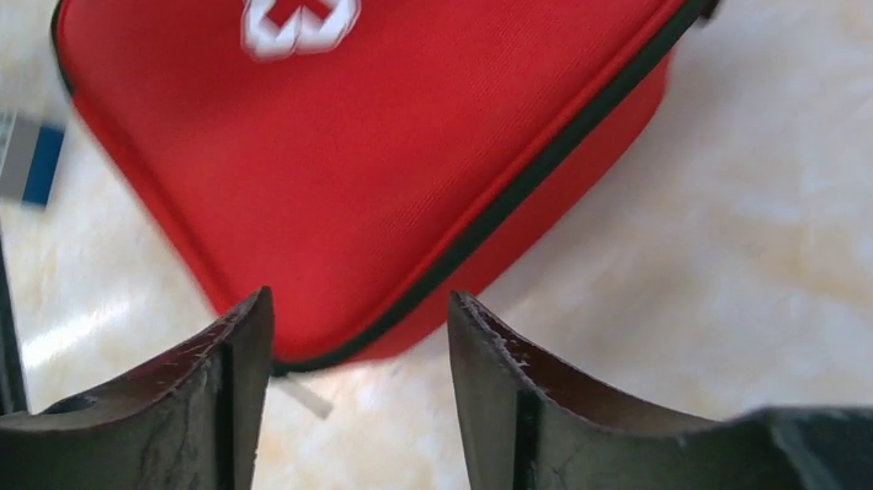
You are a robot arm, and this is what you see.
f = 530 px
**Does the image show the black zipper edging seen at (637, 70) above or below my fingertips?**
Above

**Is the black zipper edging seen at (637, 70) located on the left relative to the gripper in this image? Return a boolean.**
False

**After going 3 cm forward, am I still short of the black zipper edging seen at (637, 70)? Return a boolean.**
True

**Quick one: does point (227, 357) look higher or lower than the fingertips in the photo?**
Lower

